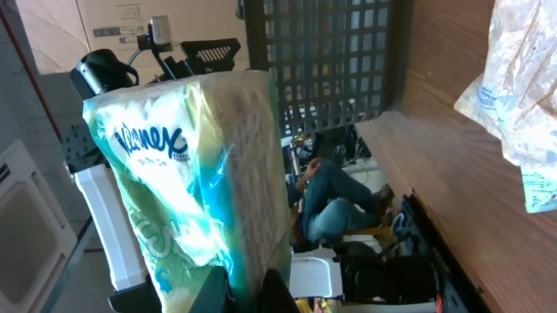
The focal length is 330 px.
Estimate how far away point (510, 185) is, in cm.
35.0
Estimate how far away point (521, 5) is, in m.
0.26
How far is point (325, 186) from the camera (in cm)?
188.9
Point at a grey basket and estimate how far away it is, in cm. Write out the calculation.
Pixel: (323, 45)
Opposite edges: (250, 59), (390, 54)
Apparent size = √((390 − 250)² + (59 − 54)²) = 140 px
Physical size ≈ 24.2 cm
Distance from the camera = focal length × physical size / apparent size = 330 × 24.2 / 140 = 57.0 cm
